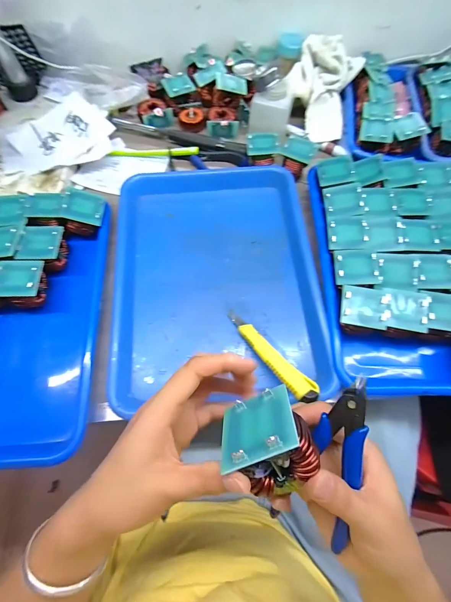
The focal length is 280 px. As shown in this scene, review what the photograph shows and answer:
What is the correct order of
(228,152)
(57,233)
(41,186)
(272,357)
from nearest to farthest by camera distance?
(272,357), (57,233), (41,186), (228,152)

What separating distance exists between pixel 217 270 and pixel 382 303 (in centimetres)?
20.0

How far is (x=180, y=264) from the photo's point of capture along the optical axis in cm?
38.0

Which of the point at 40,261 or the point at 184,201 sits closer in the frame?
the point at 40,261

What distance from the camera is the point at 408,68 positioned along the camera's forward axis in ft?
1.779

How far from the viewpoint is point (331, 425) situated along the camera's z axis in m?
0.180

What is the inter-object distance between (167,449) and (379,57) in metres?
0.709

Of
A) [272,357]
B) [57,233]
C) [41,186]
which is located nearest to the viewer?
[272,357]

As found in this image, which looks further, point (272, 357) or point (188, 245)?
point (188, 245)

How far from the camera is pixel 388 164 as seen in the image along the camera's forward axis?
1.314ft

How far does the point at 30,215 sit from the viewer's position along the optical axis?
0.353m

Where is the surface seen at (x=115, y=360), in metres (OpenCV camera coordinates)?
(-0.118, 0.063, 0.304)

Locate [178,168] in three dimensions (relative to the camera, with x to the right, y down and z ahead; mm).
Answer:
(-75, -212, 452)

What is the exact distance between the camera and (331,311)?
32.7cm

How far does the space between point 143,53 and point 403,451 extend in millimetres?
742

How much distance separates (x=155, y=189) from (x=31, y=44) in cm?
33.1

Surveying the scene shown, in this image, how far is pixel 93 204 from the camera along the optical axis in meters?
0.371

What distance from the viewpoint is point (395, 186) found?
390mm

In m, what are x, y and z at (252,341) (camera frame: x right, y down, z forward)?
(0.031, 0.047, 0.325)

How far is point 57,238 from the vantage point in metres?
0.346

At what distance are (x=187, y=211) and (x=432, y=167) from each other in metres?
0.351

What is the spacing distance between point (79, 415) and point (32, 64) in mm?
586

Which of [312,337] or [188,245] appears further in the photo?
[188,245]
